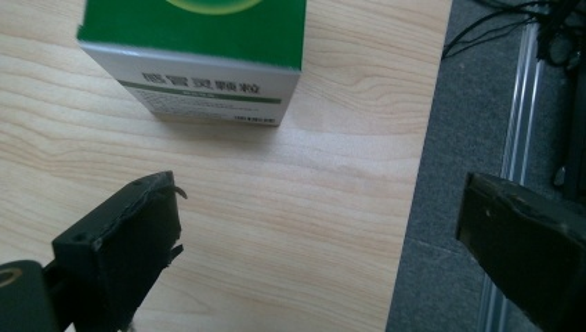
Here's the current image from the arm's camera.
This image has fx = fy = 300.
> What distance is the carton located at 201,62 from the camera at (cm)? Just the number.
10.5
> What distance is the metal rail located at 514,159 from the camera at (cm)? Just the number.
89.2
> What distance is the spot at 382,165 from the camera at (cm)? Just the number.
18.8
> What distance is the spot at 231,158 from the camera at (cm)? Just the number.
17.5
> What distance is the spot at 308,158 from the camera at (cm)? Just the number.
18.2
